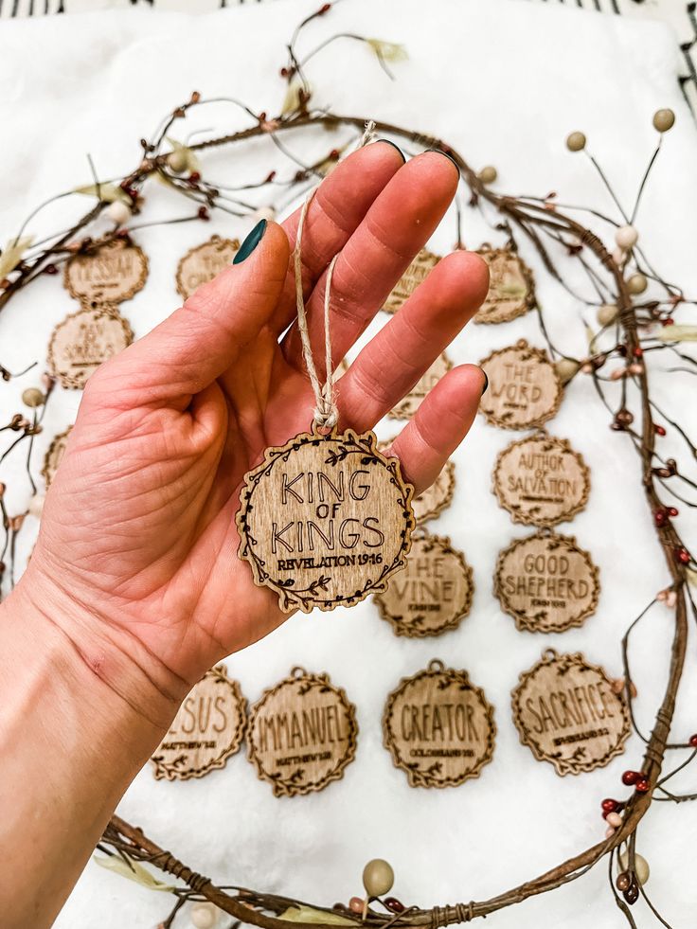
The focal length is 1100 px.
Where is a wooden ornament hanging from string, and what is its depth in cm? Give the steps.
Pixel: (324, 499)
Endpoints: (307, 201), (327, 607)
Size in the image = √((327 − 307)² + (607 − 201)²) = 406 px
Physical size ≈ 14.6 cm
Depth = focal length × physical size ÷ size in the image = 1100 × 14.6 ÷ 406 = 39.6 cm
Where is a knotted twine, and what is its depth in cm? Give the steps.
Pixel: (318, 388)
Endpoints: (318, 428), (369, 121)
Size in the image = √((369 − 318)² + (428 − 121)²) = 311 px
Physical size ≈ 11.4 cm
Depth = focal length × physical size ÷ size in the image = 1100 × 11.4 ÷ 311 = 40.3 cm
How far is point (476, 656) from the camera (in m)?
0.491
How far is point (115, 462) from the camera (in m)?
0.394
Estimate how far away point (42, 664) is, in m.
0.407
